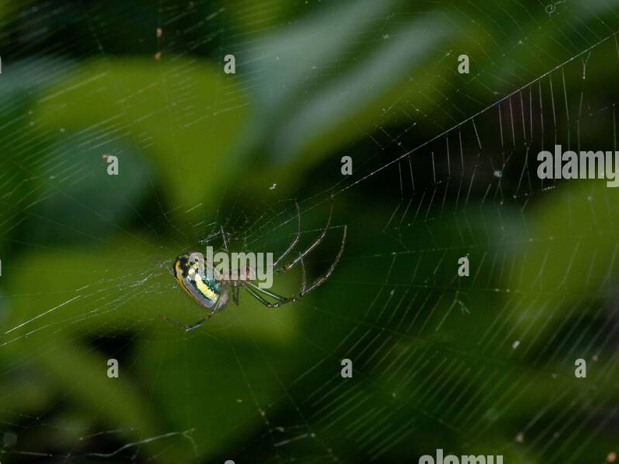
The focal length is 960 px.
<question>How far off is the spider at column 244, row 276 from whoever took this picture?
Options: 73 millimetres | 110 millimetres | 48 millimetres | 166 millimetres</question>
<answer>73 millimetres</answer>
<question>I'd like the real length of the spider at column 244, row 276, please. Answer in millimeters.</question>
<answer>15 millimetres</answer>
